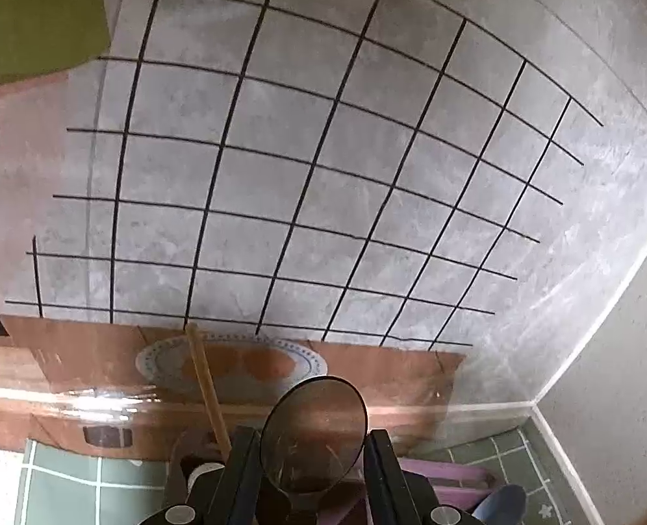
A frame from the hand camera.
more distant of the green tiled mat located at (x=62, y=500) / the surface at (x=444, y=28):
The green tiled mat located at (x=62, y=500)
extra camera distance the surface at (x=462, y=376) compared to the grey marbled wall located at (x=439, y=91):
126 millimetres
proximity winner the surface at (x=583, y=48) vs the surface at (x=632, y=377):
The surface at (x=583, y=48)
